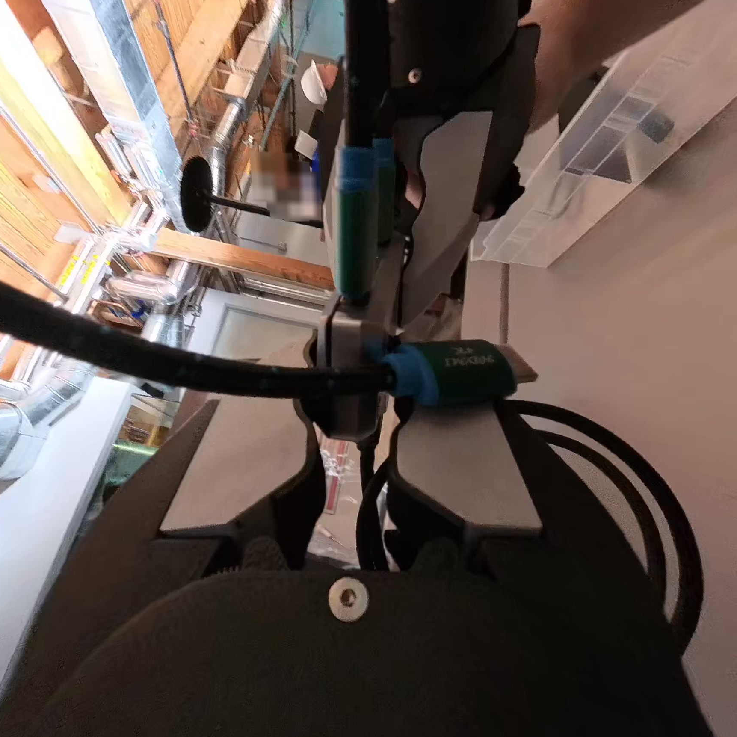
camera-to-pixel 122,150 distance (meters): 2.5
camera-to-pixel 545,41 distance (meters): 0.2
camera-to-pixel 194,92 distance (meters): 3.7
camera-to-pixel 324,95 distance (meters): 2.4
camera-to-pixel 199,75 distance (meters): 3.8
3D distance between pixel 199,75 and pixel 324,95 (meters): 2.5
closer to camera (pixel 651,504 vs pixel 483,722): pixel 483,722
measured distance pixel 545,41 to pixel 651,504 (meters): 0.3
